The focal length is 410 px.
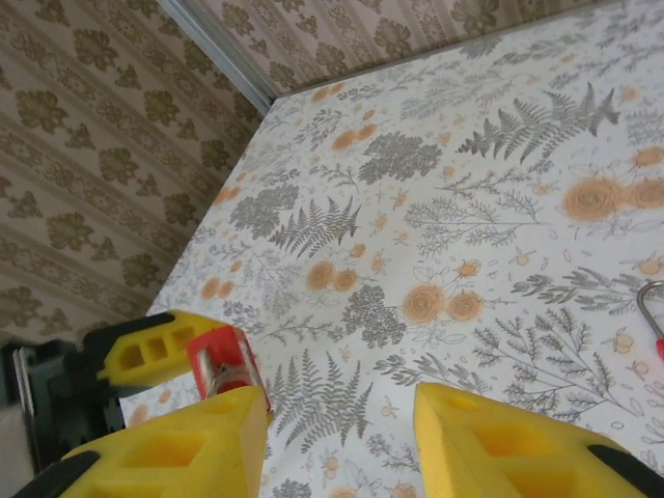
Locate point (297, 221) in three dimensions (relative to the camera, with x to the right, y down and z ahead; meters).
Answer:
(-0.054, -0.039, 0.582)

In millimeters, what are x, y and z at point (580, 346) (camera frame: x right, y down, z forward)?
(180, 71, 294)

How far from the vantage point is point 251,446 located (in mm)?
79

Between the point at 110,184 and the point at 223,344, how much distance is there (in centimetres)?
66.9

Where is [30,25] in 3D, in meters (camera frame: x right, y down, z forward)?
(-0.468, -0.343, 0.617)

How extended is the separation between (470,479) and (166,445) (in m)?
0.05

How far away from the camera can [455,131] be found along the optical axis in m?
0.49

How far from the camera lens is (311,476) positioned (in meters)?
0.36

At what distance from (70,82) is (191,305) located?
0.42 meters

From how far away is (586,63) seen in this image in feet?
1.41

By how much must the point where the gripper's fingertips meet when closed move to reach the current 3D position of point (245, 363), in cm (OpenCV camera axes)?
(-3.8, 1.2, 7.3)

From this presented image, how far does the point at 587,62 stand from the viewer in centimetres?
42.8

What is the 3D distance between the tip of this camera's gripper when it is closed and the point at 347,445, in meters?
0.30

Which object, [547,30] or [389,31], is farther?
[389,31]

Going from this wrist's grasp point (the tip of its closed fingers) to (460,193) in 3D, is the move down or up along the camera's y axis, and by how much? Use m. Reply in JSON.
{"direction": "up", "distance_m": 0.095}

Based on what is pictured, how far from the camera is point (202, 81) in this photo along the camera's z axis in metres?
0.83

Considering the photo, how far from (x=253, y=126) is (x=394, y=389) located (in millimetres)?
731

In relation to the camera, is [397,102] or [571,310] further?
[397,102]

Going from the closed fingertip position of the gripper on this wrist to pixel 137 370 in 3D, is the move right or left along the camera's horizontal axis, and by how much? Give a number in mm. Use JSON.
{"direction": "left", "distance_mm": 89}

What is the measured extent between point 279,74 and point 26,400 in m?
0.82

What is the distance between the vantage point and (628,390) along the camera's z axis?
265 millimetres

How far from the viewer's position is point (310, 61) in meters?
0.79

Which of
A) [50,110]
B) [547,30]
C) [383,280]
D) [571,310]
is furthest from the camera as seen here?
[50,110]

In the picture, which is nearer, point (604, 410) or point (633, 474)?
point (633, 474)

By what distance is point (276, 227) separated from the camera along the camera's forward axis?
60.5cm

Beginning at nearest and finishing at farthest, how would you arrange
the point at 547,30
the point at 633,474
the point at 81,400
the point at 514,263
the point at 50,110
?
the point at 633,474 < the point at 81,400 < the point at 514,263 < the point at 547,30 < the point at 50,110

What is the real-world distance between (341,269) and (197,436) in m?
0.41
